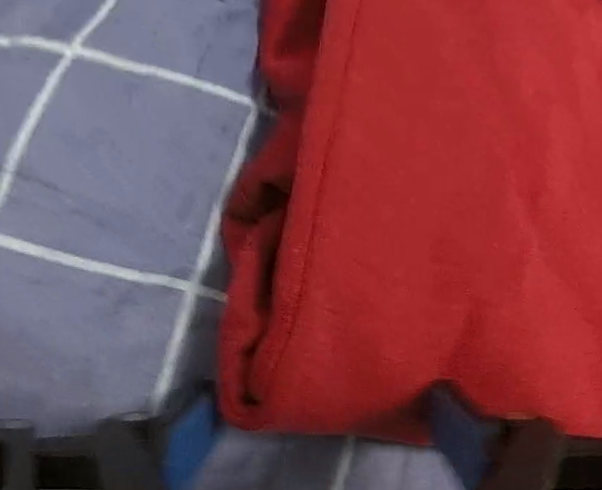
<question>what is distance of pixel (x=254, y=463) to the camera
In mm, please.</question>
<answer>165 mm</answer>
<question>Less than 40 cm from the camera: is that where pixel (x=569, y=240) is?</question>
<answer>Yes</answer>
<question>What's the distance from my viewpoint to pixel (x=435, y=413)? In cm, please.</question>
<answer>13.3 cm</answer>
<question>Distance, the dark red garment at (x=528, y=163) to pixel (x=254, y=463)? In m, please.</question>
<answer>0.141 m</answer>
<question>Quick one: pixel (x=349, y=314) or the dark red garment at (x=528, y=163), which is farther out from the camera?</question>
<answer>The dark red garment at (x=528, y=163)</answer>
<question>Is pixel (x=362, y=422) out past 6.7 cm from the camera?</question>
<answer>Yes</answer>
